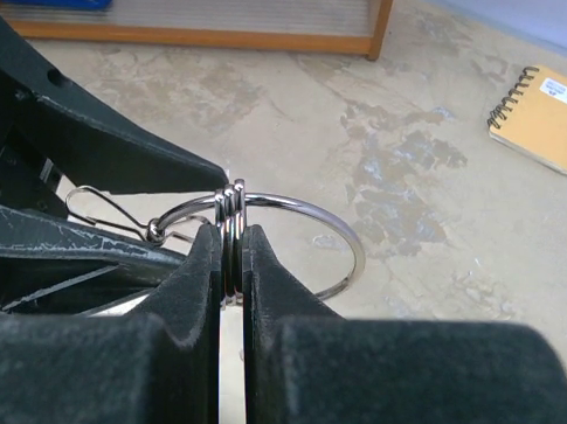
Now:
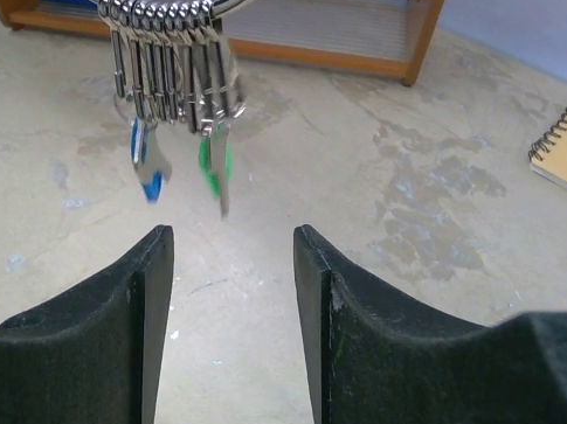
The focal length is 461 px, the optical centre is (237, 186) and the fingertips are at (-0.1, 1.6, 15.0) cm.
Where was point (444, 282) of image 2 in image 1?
[411, 257]
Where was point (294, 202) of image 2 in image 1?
[270, 194]
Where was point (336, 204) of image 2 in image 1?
[309, 192]
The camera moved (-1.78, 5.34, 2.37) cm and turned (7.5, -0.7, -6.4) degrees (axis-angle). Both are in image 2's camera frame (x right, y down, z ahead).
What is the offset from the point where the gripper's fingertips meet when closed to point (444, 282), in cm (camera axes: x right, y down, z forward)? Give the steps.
In image 1: (411, 257)
Lens distortion: small
With the camera's turn undone = (411, 257) rotated by (-7.5, 0.7, 6.4) degrees = (410, 341)
Parallax in y = 341 - 282 = 59 px
Pixels from centre = 341 - 186 = 155 px
Depth = (focal length × move down - pixels from centre × move ahead) / parallax = (461 × 5.34 - 155 × 2.37) / 59 = (2461.74 - 367.35) / 59 = 2094.39 / 59 = 35.5 cm
Right of the camera ≈ 16.1 cm
Down from the camera ≈ 7.5 cm
Offset = (right, down, depth) - fingertips = (16.1, 7.5, 35.5) - (-0.1, 1.6, 15.0) = (16.2, 5.9, 20.5) cm
Between the fingers? no
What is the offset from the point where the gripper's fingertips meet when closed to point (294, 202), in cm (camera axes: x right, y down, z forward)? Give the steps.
In image 1: (270, 194)
Lens distortion: small
With the camera's turn undone = (270, 194) rotated by (-7.5, 0.7, 6.4) degrees = (272, 259)
Parallax in y = 259 - 202 = 57 px
Pixels from centre = 259 - 186 = 73 px
Depth = (focal length × move down - pixels from centre × move ahead) / parallax = (461 × 5.34 - 73 × 2.37) / 57 = (2461.74 - 173.01) / 57 = 2288.73 / 57 = 40.2 cm
Right of the camera = (x - centre x) × depth / focal length = (294 - 237) × 40.2 / 461 = 5.0 cm
Down from the camera = (y - centre y) × depth / focal length = (202 - 186) × 40.2 / 461 = 1.4 cm
Offset = (right, down, depth) - fingertips = (5.0, 1.4, 40.2) - (-0.1, 1.6, 15.0) = (5.1, -0.2, 25.2) cm
Between the fingers? no
